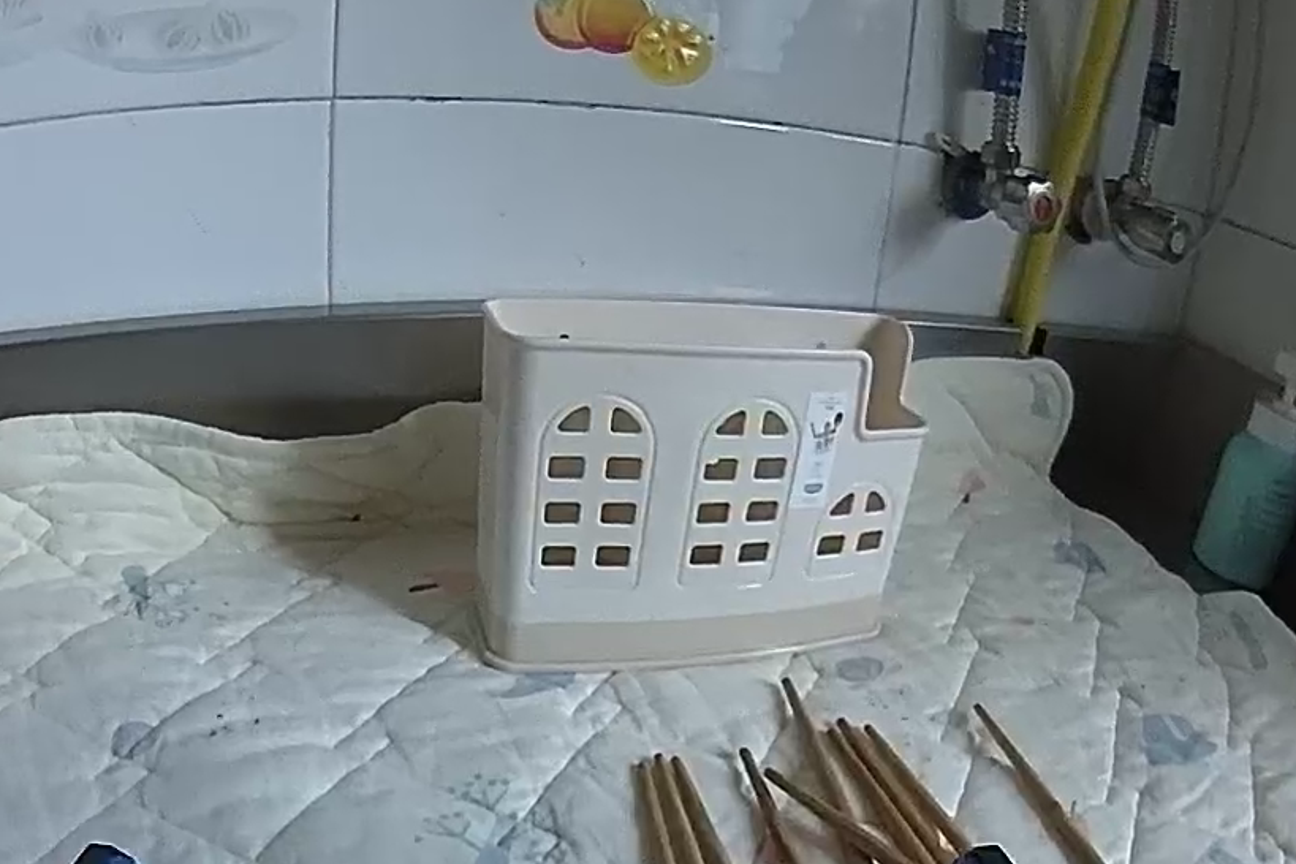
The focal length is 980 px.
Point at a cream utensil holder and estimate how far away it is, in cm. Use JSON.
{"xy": [695, 492], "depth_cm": 38.3}
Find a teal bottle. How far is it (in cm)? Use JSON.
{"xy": [1257, 492], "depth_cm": 52.1}
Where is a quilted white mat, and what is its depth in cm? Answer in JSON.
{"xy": [284, 761], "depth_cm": 34.6}
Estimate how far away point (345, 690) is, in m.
0.386
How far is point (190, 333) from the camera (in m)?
0.443
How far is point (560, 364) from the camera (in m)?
0.346
